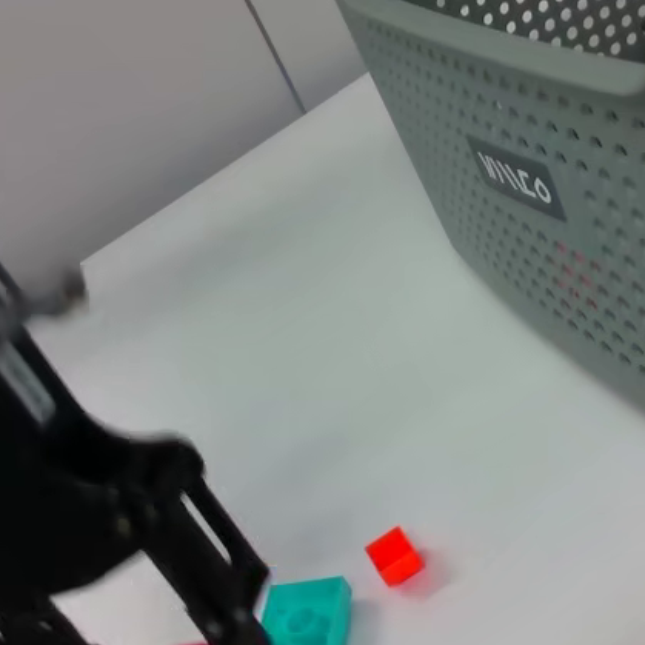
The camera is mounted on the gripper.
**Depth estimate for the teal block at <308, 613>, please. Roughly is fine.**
34 centimeters

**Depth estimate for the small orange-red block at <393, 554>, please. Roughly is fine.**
33 centimeters

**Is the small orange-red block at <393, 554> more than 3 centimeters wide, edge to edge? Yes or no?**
no

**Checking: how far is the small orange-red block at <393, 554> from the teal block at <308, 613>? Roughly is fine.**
4 centimeters

